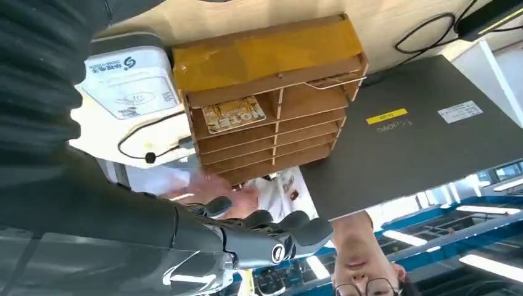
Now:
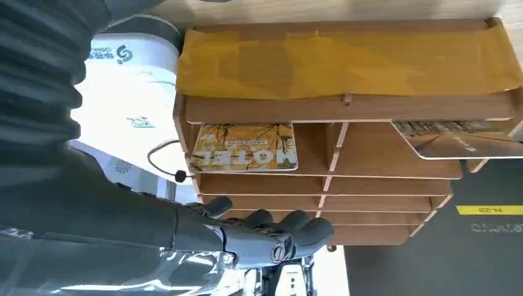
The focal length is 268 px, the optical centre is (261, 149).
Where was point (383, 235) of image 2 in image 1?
[316, 154]
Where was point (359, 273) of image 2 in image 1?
[306, 184]
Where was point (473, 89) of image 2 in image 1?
[341, 56]
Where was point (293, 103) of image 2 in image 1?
[250, 83]
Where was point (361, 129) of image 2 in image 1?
[288, 89]
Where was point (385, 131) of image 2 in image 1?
[302, 87]
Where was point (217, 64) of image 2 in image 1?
[199, 68]
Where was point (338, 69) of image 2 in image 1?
[271, 58]
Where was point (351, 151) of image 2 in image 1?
[286, 104]
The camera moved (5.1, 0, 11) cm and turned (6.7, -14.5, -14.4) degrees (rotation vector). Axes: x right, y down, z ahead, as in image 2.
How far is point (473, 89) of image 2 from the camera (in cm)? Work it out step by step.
Match in image 1: (341, 56)
Lens distortion: small
With the camera's turn undone = (341, 56) rotated by (-6.7, 14.5, 14.4) degrees = (438, 114)
Parallax in x = 438 − 473 = -35 px
Pixels from centre = 438 − 261 = 177 px
Depth = (focal length × move right − pixels from centre × move ahead) ÷ parallax = (268 × 5.1 − 177 × 11) ÷ (-35) = (1366.8 − 1947) ÷ (-35) = -580.2 ÷ (-35) = 16.6 cm
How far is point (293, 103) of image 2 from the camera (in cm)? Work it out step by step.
Match in image 1: (250, 83)
Lens distortion: small
With the camera's turn undone = (250, 83) rotated by (-6.7, 14.5, 14.4) degrees = (331, 122)
Parallax in x = 331 − 293 = 38 px
Pixels from centre = 331 − 261 = 70 px
Depth = (focal length × move right − pixels from centre × move ahead) ÷ parallax = (268 × 5.1 − 70 × 11) ÷ 38 = (1366.8 − 770) ÷ 38 = 596.8 ÷ 38 = 15.7 cm
